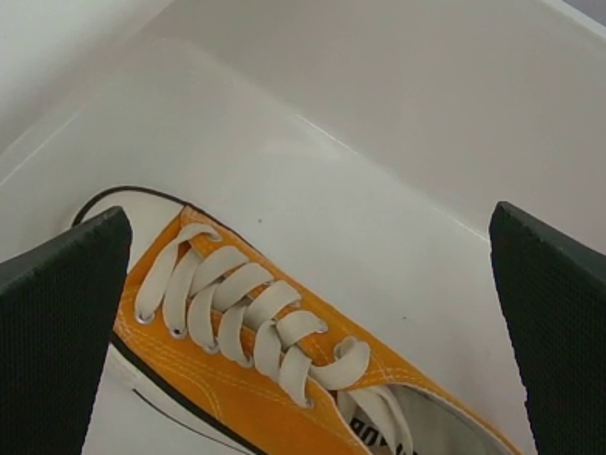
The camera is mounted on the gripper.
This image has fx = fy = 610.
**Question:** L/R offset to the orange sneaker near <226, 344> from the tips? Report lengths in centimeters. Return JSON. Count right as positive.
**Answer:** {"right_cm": -3.6}

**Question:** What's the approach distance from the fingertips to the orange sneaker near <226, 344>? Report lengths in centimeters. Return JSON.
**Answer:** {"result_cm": 2.0}

